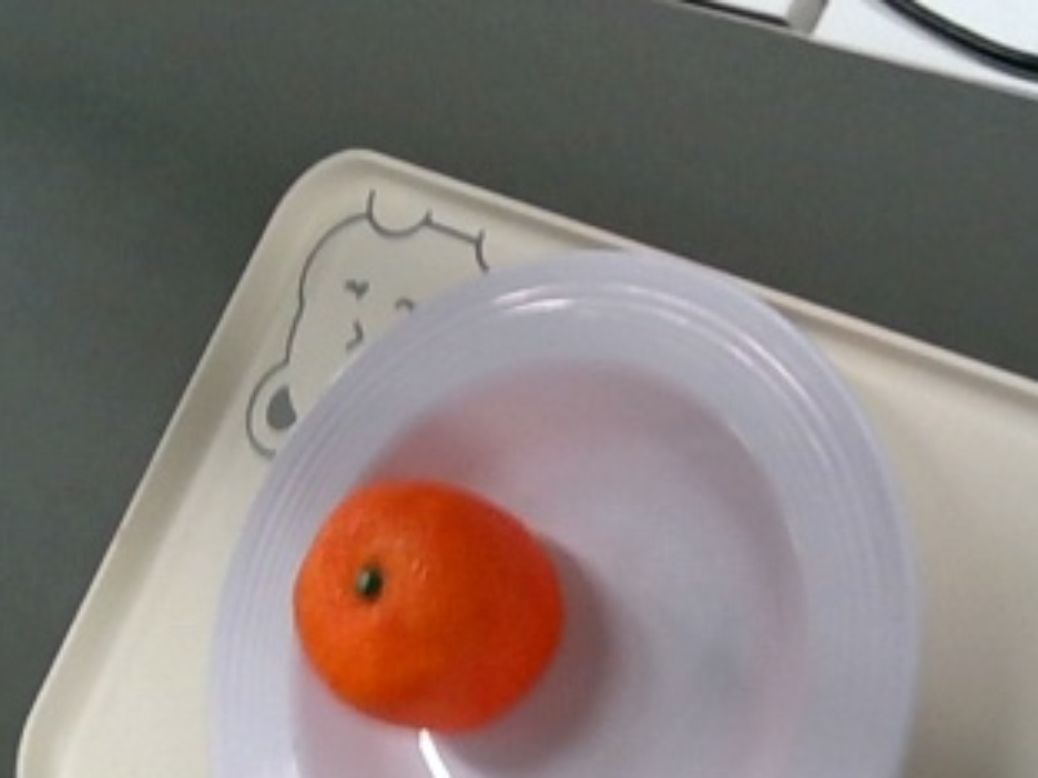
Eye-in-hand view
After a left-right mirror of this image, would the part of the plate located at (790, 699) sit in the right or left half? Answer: left
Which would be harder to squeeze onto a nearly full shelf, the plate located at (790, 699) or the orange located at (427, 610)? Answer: the plate
